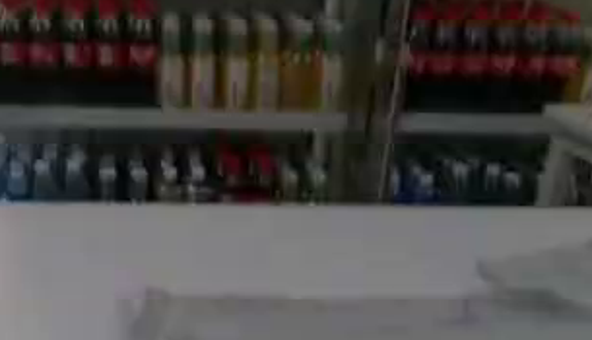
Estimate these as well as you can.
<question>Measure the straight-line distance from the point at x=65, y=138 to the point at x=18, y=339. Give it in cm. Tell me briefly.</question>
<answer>I'd say 120 centimeters.</answer>
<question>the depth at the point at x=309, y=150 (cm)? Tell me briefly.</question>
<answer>173 centimeters from the camera.</answer>
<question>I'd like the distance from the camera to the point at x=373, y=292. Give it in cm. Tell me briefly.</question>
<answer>About 58 centimeters.</answer>
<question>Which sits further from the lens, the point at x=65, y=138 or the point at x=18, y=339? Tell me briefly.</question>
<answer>The point at x=65, y=138 is the more distant one.</answer>
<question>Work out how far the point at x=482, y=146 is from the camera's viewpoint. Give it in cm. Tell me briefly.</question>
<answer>Approximately 183 centimeters.</answer>
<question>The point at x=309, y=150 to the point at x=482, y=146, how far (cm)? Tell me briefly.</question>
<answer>Straight line: 47 centimeters.</answer>
